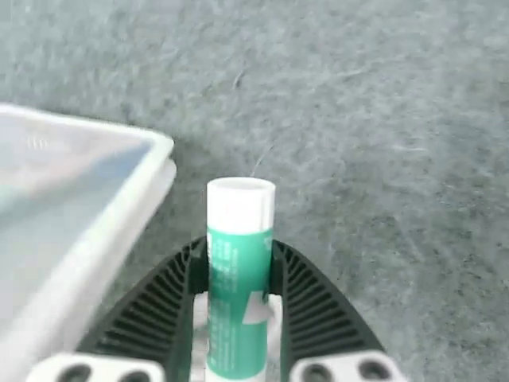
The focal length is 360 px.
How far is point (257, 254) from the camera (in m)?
0.123
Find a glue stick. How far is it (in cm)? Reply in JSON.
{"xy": [239, 202], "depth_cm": 12.0}
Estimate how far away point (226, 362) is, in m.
0.125
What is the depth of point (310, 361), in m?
0.080
